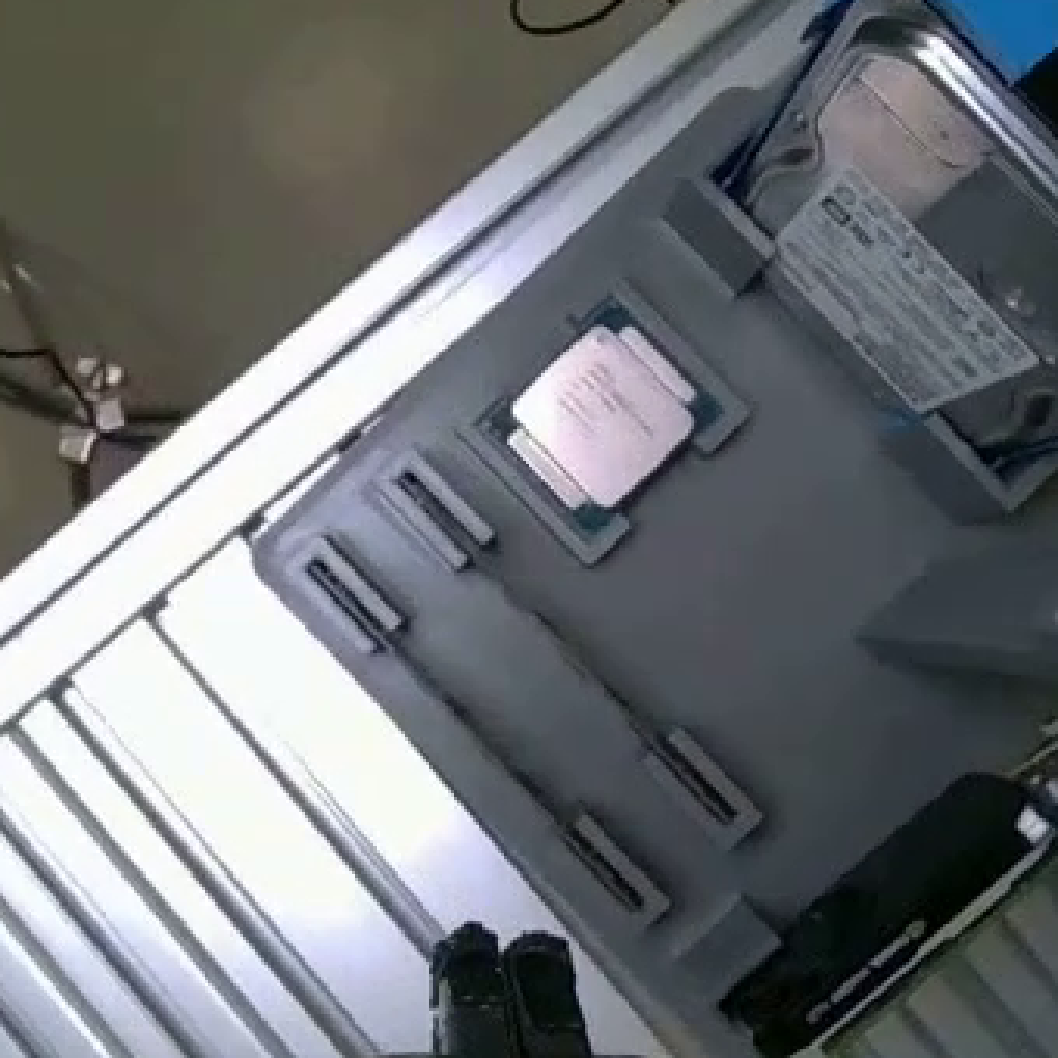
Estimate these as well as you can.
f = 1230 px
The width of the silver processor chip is 4.9 cm.
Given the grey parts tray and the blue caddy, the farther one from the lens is the grey parts tray.
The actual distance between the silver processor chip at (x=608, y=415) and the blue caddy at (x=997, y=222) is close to 12.7 cm.
